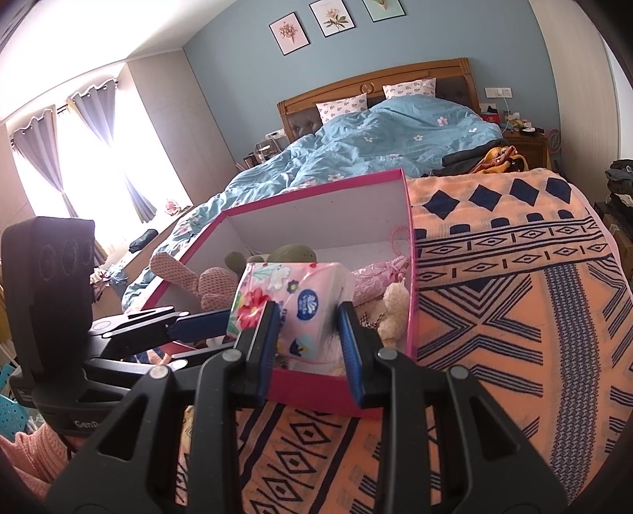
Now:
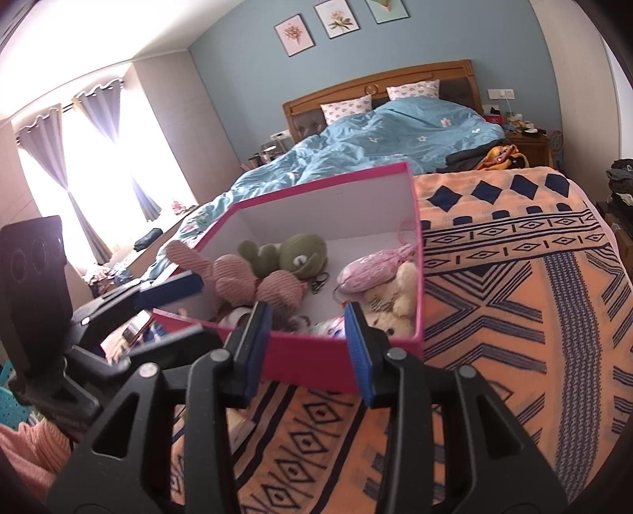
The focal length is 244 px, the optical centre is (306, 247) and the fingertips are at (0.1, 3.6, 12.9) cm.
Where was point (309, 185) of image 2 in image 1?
[301, 191]
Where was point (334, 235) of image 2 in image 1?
[326, 243]
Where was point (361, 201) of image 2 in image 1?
[353, 209]
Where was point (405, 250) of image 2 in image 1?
[398, 263]
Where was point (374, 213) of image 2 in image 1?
[367, 221]
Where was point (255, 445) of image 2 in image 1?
[244, 461]
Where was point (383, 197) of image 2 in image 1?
[377, 205]
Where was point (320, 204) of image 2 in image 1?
[312, 211]
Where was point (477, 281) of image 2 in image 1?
[474, 296]
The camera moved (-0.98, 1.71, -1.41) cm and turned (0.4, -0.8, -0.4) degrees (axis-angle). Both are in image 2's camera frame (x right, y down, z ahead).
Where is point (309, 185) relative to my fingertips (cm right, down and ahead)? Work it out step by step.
Match in image 1: (301, 191)
Lens distortion: small
With the camera's turn undone = (301, 191) rotated by (-0.4, 0.8, 0.4) degrees = (305, 193)
Shift in y = 193 - 185 = 8 px, too small to triangulate
Depth by eye ≈ 34.1 cm
Right of the camera ≈ 0.3 cm
Down from the camera ≈ -9.0 cm
From the fingertips = (right, down, depth) - fingertips = (0.3, -9.0, 34.1) - (0.1, 3.6, 12.9) = (0.2, -12.6, 21.2) cm
Between the fingers? no
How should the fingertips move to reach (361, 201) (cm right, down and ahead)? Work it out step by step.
Match in image 1: (353, 209)
Lens distortion: too large to triangulate
Depth by eye ≈ 33.0 cm
Right of the camera ≈ 7.6 cm
Down from the camera ≈ -6.5 cm
From the fingertips = (right, down, depth) - fingertips = (7.6, -6.5, 33.0) - (0.1, 3.6, 12.9) = (7.5, -10.1, 20.1) cm
Between the fingers? no
